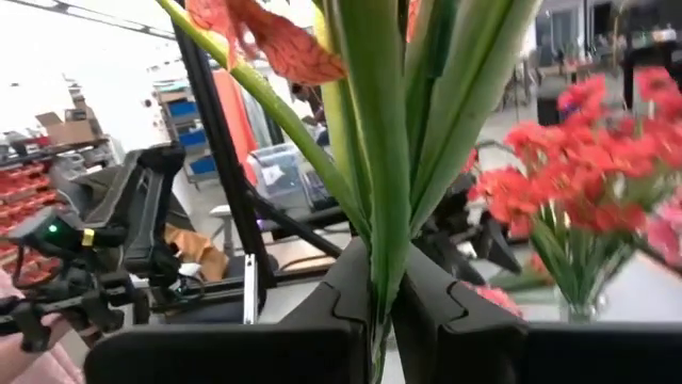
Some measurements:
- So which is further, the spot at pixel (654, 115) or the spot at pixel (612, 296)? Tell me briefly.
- I'd go with the spot at pixel (612, 296).
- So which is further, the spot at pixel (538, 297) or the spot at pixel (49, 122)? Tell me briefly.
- I'd go with the spot at pixel (49, 122).
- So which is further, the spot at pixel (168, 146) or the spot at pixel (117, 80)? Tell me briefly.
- I'd go with the spot at pixel (117, 80).
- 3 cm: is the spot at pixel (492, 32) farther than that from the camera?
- yes
